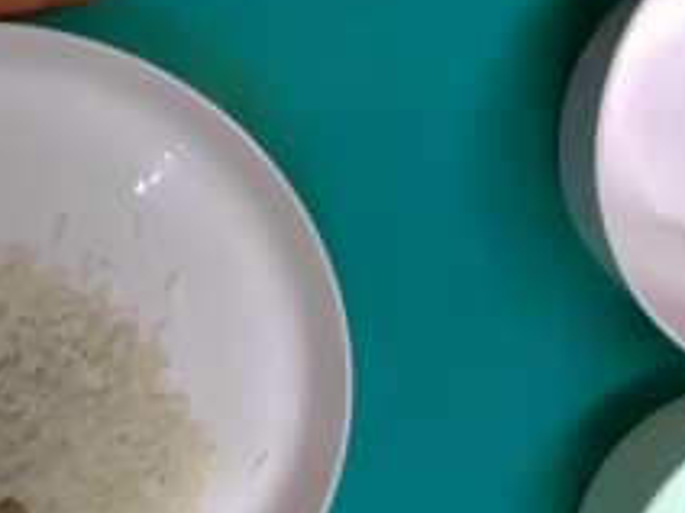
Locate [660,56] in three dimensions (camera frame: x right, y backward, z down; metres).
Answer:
(0.084, -0.298, -0.054)

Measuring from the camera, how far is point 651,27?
296mm

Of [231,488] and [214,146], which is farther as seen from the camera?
[231,488]

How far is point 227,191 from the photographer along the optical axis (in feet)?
0.88

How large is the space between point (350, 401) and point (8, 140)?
0.11 m

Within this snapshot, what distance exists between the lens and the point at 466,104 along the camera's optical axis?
0.957ft

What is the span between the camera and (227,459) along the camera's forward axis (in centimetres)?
28.3

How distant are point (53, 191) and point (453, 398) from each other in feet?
0.41

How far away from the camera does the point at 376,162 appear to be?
0.945ft

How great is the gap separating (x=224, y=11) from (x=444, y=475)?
144 millimetres

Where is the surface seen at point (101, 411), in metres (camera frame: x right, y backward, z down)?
(-0.063, -0.267, 0.040)

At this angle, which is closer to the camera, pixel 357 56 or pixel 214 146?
pixel 214 146

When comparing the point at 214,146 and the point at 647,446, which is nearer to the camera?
the point at 214,146

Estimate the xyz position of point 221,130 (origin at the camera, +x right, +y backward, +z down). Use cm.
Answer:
(-3.0, -25.8, -3.1)

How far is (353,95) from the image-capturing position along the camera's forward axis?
0.28 metres

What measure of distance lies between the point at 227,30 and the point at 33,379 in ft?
0.34

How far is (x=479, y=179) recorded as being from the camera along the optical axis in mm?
296

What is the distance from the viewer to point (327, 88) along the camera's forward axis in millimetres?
282

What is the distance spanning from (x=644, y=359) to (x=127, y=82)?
0.17m

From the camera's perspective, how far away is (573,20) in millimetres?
295

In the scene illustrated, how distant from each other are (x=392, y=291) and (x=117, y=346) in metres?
0.08
